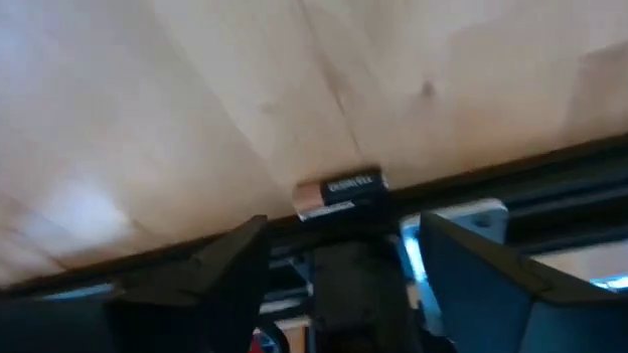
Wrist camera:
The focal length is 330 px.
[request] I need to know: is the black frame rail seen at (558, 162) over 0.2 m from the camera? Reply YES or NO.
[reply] NO.
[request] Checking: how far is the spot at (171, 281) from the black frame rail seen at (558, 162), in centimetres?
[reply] 17.7
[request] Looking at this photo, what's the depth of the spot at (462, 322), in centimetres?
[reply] 8.1
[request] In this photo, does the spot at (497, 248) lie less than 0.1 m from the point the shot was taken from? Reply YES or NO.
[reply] YES.
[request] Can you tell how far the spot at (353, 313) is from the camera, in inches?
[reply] 5.8
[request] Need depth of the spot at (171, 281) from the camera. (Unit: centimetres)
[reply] 6.2
